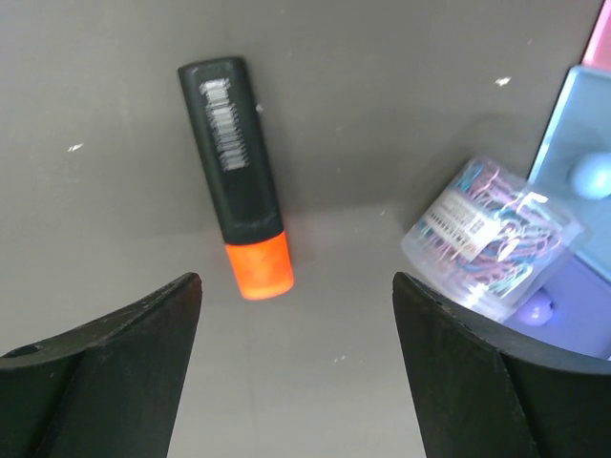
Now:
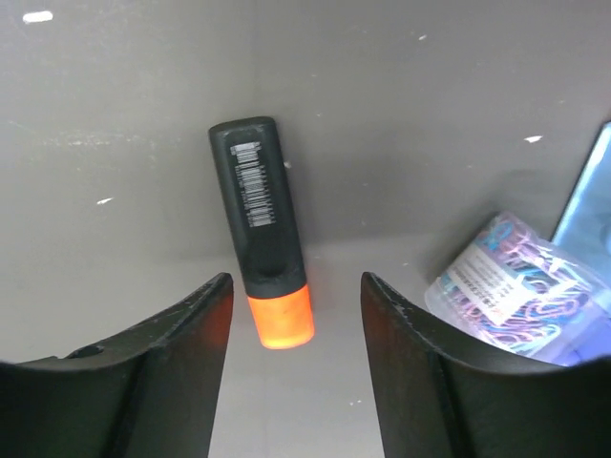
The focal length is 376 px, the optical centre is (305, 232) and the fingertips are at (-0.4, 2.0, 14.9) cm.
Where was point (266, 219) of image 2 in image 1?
[240, 162]
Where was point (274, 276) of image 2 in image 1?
[250, 221]
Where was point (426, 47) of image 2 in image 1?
out of view
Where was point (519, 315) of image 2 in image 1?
[492, 255]
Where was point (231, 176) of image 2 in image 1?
[202, 115]
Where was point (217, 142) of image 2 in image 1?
[186, 80]
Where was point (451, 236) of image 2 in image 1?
[426, 183]
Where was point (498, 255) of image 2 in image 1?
[470, 194]
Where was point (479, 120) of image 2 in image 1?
[449, 62]
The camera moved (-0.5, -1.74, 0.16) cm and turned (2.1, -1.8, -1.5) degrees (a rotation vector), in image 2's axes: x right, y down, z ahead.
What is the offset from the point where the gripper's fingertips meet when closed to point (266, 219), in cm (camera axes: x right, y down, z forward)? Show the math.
Match in image 1: (240, 162)
Lens distortion: small
Without the rotation = (240, 162) rotated by (-2.1, 1.8, 1.5) degrees = (254, 175)
Parallax in y = 175 − 219 = -44 px
Pixels from centre = 175 − 232 = -57 px
Depth = (focal length × move down − pixels from centre × move ahead) ÷ parallax = (376 × (-1.74) − (-57) × 0.16) ÷ (-44) = (-654.24 − (-9.12)) ÷ (-44) = -645.12 ÷ (-44) = 14.7 cm
Right of the camera = (x − centre x) × depth ÷ focal length = (266 − 305) × 14.7 ÷ 376 = -1.5 cm
Down from the camera = (y − centre y) × depth ÷ focal length = (219 − 232) × 14.7 ÷ 376 = -0.5 cm
Offset = (right, down, depth) − fingertips = (-1.5, -0.5, 14.7) − (-0.4, 2.0, 14.9) = (-1.1, -2.5, -0.2) cm
Between the fingers? no
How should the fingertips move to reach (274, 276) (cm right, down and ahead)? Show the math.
Match in image 1: (250, 221)
Lens distortion: small
Without the rotation = (250, 221) rotated by (-2.1, 1.8, 1.5) degrees = (262, 234)
Parallax in y = 234 − 276 = -42 px
Pixels from centre = 234 − 232 = 2 px
Depth = (focal length × move down − pixels from centre × move ahead) ÷ parallax = (376 × (-1.74) − 2 × 0.16) ÷ (-42) = (-654.24 − 0.32) ÷ (-42) = -654.56 ÷ (-42) = 15.6 cm
Right of the camera = (x − centre x) × depth ÷ focal length = (274 − 305) × 15.6 ÷ 376 = -1.3 cm
Down from the camera = (y − centre y) × depth ÷ focal length = (276 − 232) × 15.6 ÷ 376 = 1.8 cm
Offset = (right, down, depth) − fingertips = (-1.3, 1.8, 15.6) − (-0.4, 2.0, 14.9) = (-0.9, -0.2, 0.7) cm
Between the fingers? maybe
